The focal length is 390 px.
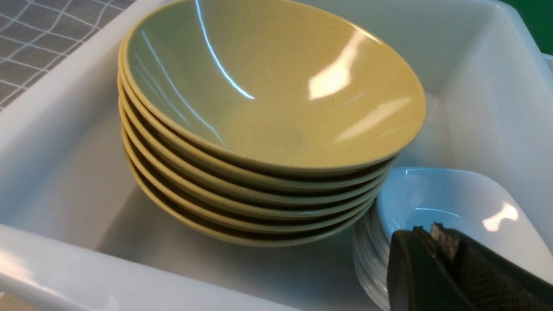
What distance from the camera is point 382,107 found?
0.327m

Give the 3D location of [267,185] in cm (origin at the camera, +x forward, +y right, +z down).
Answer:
(23.2, -0.6, 1.5)

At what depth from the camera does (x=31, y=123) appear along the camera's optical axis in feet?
0.766

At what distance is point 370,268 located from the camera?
1.034ft

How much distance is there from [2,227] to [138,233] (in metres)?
0.170

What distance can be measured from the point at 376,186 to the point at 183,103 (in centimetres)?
16.7

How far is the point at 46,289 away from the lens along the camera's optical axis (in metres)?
0.165

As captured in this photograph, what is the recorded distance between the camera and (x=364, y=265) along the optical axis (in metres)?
0.324

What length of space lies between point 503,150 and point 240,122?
10.78 inches

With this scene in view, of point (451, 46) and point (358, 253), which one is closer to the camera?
point (358, 253)

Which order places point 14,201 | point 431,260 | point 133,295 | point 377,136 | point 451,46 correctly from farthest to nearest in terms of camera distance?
1. point 451,46
2. point 377,136
3. point 14,201
4. point 133,295
5. point 431,260

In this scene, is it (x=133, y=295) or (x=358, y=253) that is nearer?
(x=133, y=295)

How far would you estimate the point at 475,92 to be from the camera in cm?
50.3

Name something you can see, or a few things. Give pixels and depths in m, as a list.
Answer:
- stacked white dishes (440,203): 0.341 m
- yellow bowls (276,95): 0.379 m

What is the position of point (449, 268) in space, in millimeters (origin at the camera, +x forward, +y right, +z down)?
(97, 42, 27)

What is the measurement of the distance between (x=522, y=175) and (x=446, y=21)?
253mm

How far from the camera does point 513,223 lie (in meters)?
0.320

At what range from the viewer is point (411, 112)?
0.296m
